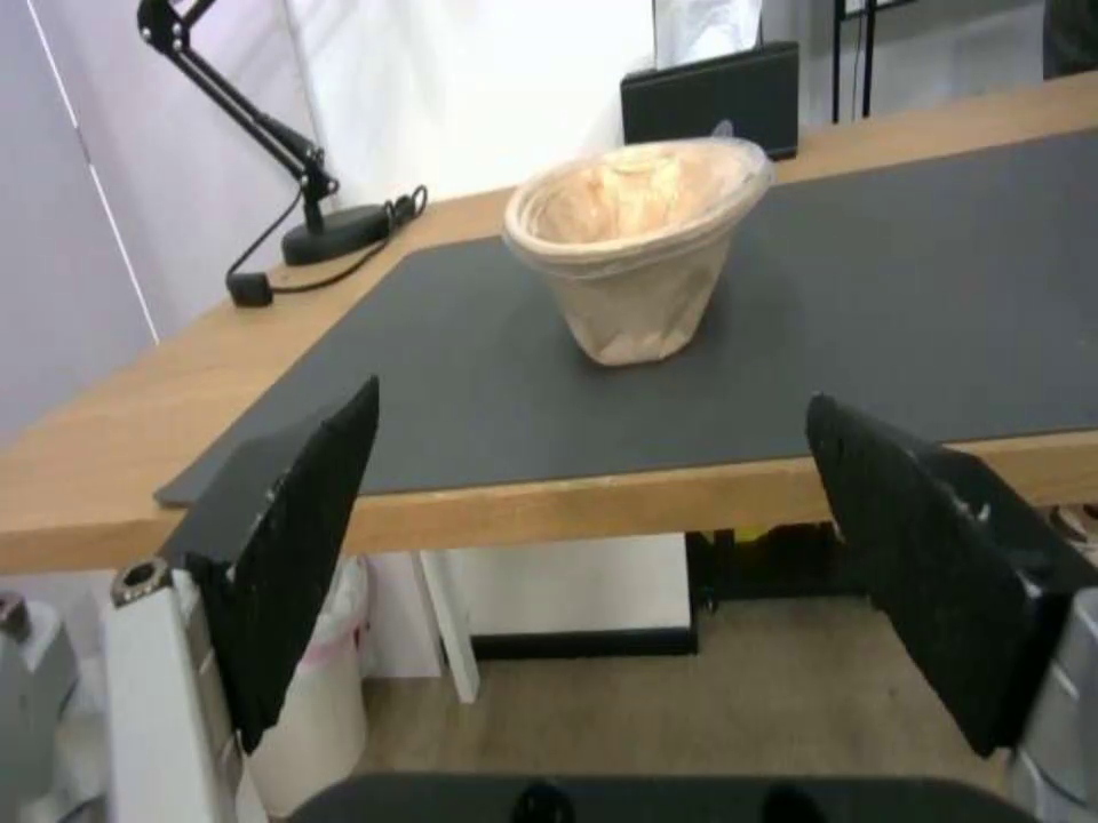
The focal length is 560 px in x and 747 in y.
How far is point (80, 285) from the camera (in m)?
0.897
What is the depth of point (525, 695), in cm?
113.7
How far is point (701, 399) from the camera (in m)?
0.279
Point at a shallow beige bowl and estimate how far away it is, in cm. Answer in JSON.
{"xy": [636, 246], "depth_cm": 24.1}
